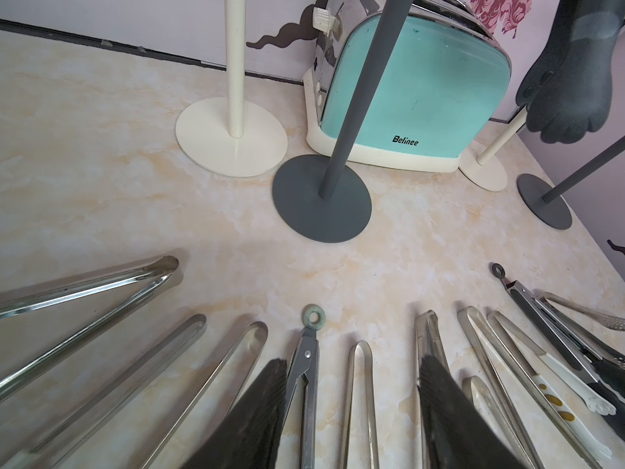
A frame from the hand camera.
| L/R of the mint-green toaster at (445,79) w.r.t. gripper | right |
| the mint-green toaster at (445,79) camera depth | 32.3 cm |
| required vertical end effector shift to the mint-green toaster at (445,79), wrist frame | up: 9.3 cm |
